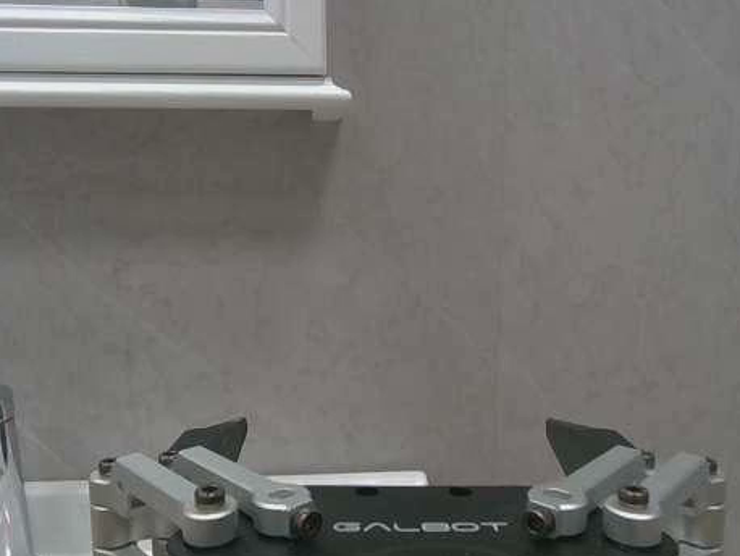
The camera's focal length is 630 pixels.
Seen from the camera, the surface at (172, 403) lies further off than the surface at (186, 44) by about 0.161m.
The surface at (202, 387) lies at a distance from the surface at (302, 139) of about 0.270m.
A straight line from the surface at (246, 348) to the surface at (443, 189) would be 0.256m long.
The Euclidean distance from the surface at (172, 403) to the surface at (186, 44) measures 0.353m.
The distance between the lens and the surface at (246, 348) is 0.643m.
The scene depth at the surface at (614, 13) is 0.628m.
